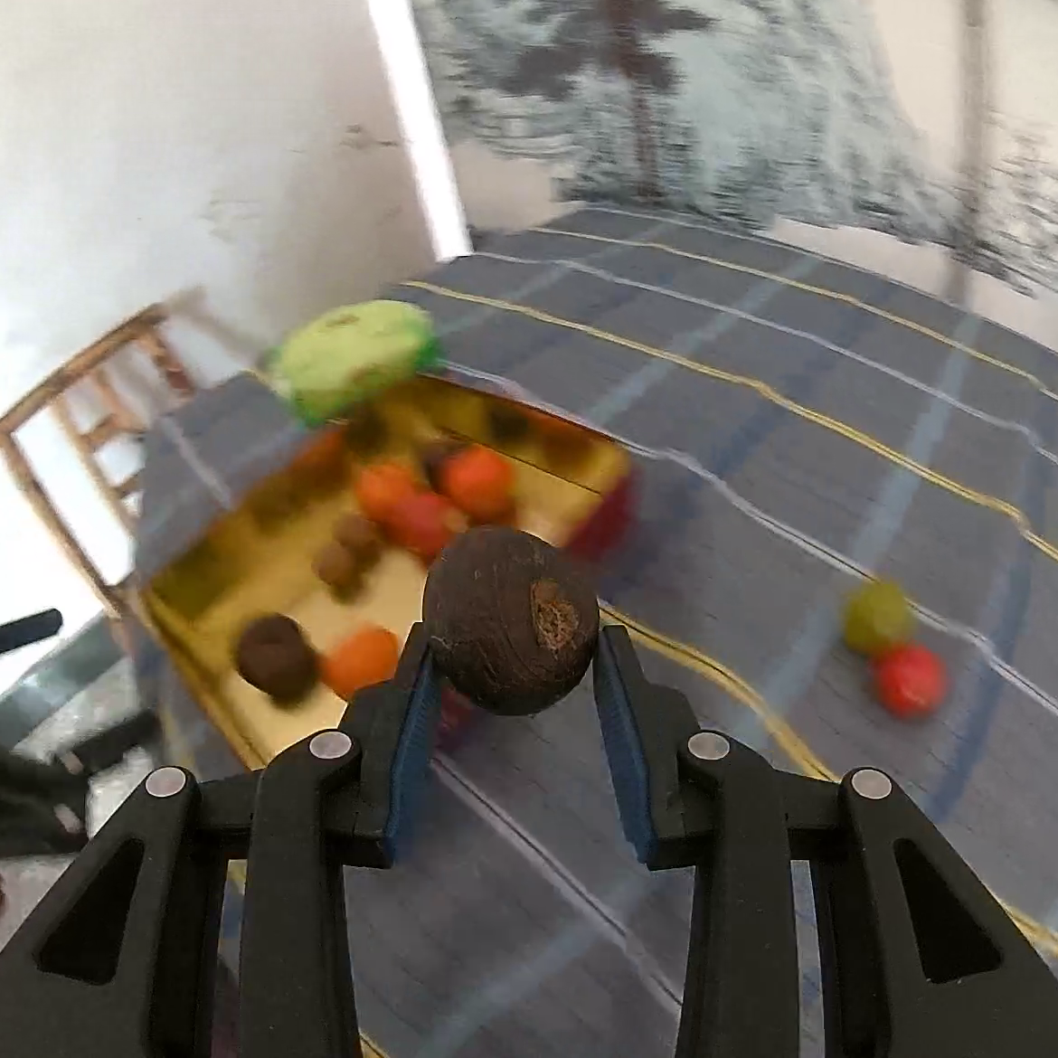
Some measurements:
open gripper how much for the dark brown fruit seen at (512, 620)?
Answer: Around 3.7 cm.
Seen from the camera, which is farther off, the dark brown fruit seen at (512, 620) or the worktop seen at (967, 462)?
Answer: The worktop.
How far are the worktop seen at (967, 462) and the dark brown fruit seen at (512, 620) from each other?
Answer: Around 37.1 cm.
